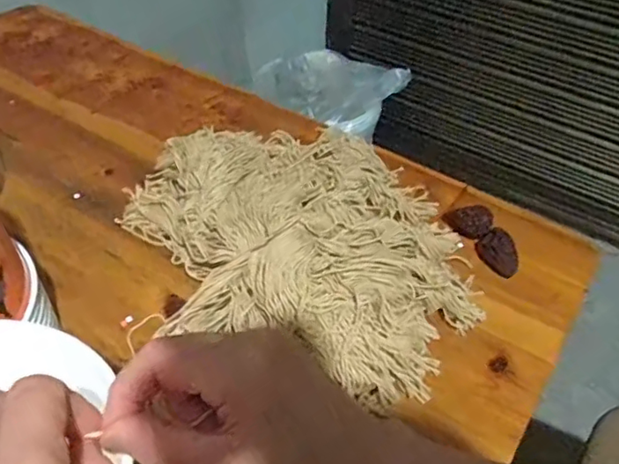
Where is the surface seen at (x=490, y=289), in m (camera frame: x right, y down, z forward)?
(0.158, 0.050, 0.488)

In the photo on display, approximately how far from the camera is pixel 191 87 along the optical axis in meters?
0.701

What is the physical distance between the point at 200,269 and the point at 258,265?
0.062m

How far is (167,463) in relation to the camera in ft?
0.783

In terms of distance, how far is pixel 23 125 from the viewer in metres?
0.651

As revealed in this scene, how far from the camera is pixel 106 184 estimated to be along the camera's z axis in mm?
576

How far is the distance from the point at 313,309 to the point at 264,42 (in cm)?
119.8

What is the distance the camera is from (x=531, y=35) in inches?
48.42

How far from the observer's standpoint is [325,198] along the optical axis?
0.499 metres

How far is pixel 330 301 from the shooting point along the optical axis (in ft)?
1.364

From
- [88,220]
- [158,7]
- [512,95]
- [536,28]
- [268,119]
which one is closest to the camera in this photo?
[88,220]

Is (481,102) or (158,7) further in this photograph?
(481,102)

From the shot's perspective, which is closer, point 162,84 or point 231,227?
point 231,227

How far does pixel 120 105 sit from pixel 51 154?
0.108m

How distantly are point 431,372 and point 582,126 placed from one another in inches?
44.33

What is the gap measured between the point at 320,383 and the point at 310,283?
16.5 cm

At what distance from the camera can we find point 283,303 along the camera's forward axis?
0.421m

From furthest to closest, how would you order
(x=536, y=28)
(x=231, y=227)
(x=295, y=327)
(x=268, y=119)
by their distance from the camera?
(x=536, y=28) → (x=268, y=119) → (x=231, y=227) → (x=295, y=327)

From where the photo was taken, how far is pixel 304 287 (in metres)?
0.421

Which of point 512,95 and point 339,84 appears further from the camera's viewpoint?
point 512,95

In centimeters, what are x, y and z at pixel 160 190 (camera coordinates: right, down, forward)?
(-14.4, -4.0, 55.5)

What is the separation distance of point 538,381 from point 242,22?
1124 millimetres

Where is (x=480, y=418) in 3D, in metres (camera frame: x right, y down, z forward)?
(0.124, 0.136, 0.410)
